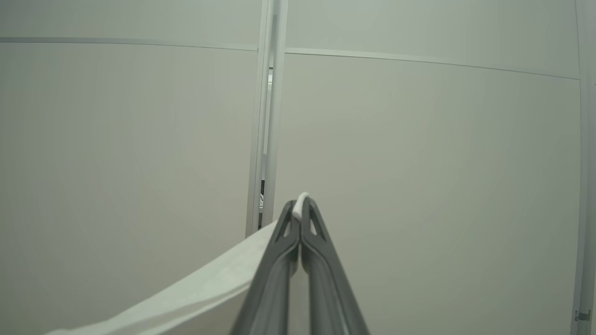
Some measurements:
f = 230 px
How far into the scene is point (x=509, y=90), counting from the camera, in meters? 0.628 m
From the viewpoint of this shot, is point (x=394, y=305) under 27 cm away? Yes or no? no
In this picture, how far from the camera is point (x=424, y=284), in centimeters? 64.3 cm
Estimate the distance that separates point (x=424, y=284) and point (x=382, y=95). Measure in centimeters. 55.6 cm
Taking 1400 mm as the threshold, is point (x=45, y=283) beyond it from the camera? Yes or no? no
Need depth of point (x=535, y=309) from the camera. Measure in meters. 0.625 m
